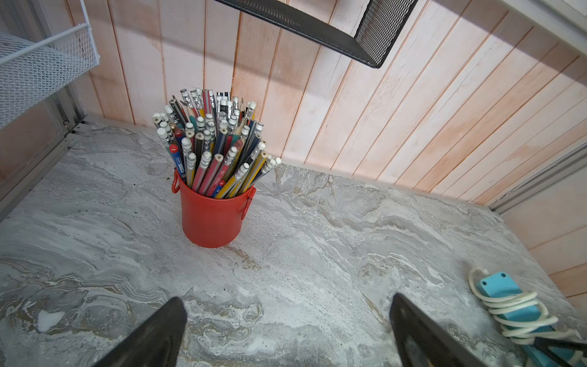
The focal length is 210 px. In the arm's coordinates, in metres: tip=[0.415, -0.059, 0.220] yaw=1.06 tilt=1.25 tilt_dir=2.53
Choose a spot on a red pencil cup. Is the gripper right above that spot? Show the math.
Red pencil cup: at (212, 218)
Going straight down, the gripper lands at: (234, 361)
Gap right in the image ≈ -0.058 m
Gap up in the image ≈ 0.119 m
Image right, in the arm's axes = (cos(yaw), sin(yaw)) = (cos(1.06), sin(1.06)) = (0.489, 0.872)
Image up, in the arm's axes = (-sin(yaw), cos(yaw)) = (-0.872, 0.489)
Move = gap right × image right + gap up × image up = -0.058 × (0.489, 0.872) + 0.119 × (-0.872, 0.489) = (-0.132, 0.008) m
New position = tip + move = (0.415, -0.059) + (-0.132, 0.008) = (0.283, -0.051) m
Length of the move = √((-0.132)² + 0.008²) = 0.132 m
Lined up (within 0.02 m)? 0.132 ≥ 0.02, so no
